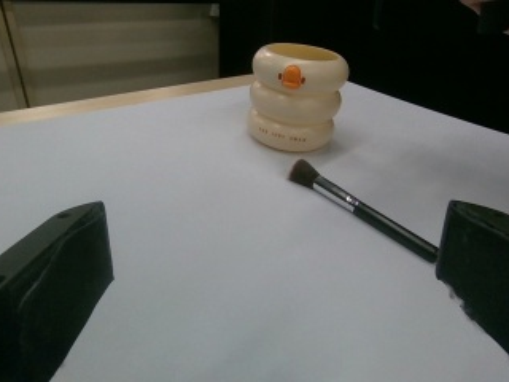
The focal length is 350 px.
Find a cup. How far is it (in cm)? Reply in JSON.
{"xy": [301, 72], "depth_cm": 33.0}
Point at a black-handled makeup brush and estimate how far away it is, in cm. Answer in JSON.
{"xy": [304, 175], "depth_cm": 32.5}
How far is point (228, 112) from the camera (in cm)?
46.8
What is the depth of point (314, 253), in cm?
25.2
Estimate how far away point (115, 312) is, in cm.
19.6
